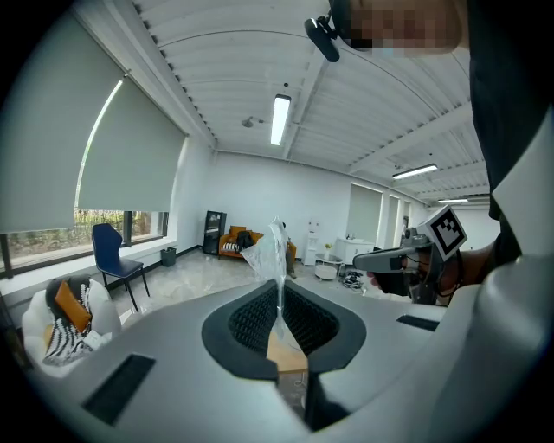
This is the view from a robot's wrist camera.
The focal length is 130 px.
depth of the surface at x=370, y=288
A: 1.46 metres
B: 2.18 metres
B
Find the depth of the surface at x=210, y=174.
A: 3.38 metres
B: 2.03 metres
A
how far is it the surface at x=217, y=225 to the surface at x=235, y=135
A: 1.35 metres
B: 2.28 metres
B
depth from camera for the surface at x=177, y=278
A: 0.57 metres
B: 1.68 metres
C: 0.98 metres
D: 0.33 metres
B
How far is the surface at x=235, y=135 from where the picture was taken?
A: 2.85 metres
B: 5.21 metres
A
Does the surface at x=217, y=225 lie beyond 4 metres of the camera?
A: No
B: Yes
A
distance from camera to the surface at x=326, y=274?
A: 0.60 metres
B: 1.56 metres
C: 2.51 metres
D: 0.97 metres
C
